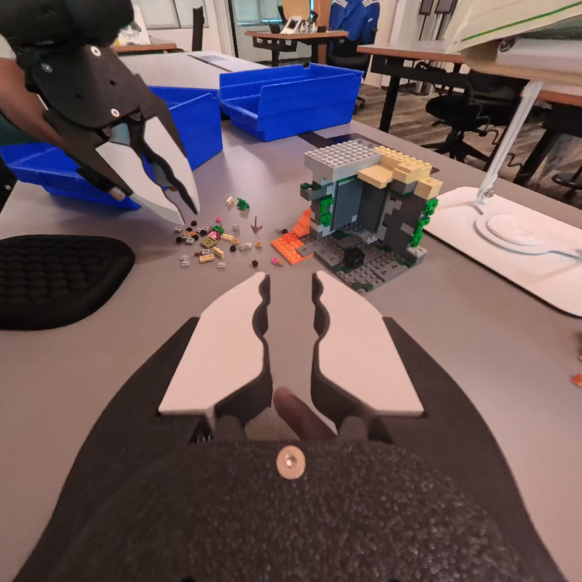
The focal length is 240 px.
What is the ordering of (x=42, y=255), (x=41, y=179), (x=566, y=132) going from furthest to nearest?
(x=566, y=132) → (x=41, y=179) → (x=42, y=255)

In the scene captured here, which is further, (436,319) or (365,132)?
(365,132)

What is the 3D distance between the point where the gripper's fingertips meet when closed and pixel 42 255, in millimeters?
303

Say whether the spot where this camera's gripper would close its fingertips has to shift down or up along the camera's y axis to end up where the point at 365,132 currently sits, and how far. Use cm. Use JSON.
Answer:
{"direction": "up", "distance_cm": 37.9}

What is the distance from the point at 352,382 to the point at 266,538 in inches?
1.55

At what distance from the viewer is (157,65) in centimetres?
105.2

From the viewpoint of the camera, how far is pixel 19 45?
0.170 meters

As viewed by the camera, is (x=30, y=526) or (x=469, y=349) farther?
(x=469, y=349)

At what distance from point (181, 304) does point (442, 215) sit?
35.7 cm

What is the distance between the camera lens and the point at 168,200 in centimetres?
24.9

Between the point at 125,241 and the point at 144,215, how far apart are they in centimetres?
6.3

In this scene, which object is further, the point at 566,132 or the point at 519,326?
the point at 566,132

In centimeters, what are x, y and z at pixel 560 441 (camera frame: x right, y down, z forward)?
(18.0, 10.0, 16.3)

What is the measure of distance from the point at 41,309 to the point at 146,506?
0.880 feet

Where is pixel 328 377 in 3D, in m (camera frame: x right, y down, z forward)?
(0.011, 0.025, 0.071)

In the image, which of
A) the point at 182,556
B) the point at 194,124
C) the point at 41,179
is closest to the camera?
the point at 182,556

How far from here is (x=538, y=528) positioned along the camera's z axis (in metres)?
0.135

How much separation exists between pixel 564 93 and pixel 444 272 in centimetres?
145.8

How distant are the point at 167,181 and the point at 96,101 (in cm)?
8.9

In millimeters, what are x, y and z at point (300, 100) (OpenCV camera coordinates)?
(22, -418, 535)

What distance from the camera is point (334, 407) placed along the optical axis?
0.071 meters

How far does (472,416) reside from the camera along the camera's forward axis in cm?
6.2

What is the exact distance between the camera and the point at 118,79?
0.207 m

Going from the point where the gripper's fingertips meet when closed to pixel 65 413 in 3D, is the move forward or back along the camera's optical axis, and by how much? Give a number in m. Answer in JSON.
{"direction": "forward", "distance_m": 0.034}

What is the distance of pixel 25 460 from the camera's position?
15.9cm

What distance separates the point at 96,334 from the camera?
0.224 metres

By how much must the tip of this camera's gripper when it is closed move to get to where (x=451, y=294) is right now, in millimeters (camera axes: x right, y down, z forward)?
(164, 12, 106)
